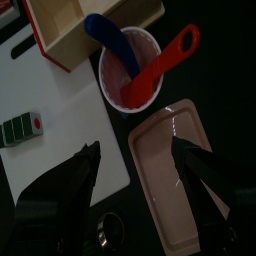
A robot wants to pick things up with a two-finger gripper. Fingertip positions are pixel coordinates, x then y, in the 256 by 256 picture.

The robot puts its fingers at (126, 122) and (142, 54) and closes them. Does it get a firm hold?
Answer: Yes

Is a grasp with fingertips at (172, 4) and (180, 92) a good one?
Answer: No

